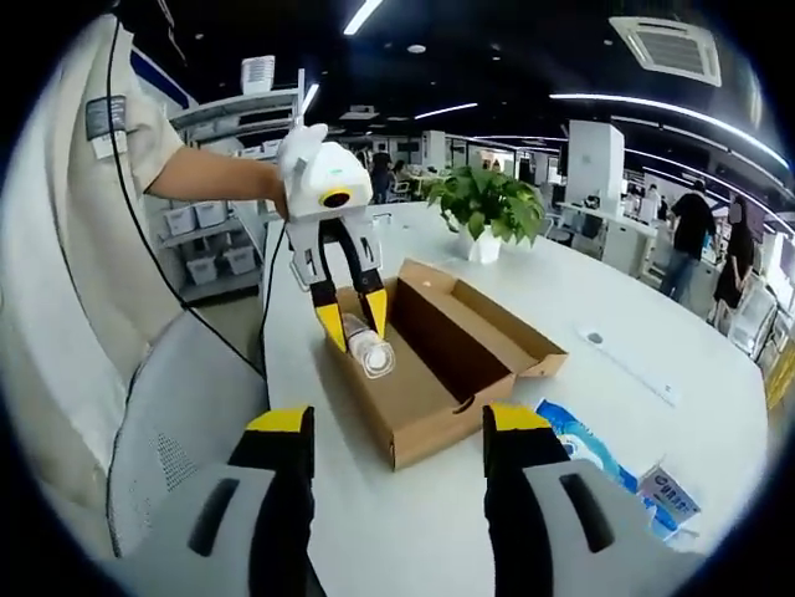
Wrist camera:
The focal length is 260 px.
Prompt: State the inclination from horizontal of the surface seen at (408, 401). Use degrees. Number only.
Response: 1

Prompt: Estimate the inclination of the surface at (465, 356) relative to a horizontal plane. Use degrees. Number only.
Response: 82

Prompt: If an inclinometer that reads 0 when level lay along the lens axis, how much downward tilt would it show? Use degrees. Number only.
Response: 30

